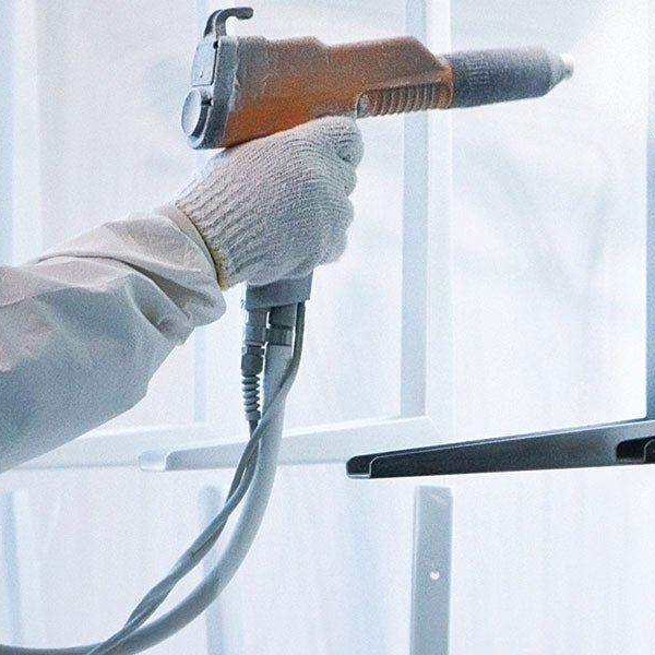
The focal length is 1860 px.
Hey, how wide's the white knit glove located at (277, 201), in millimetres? approx. 94 millimetres
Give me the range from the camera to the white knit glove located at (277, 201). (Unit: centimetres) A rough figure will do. approx. 119 centimetres
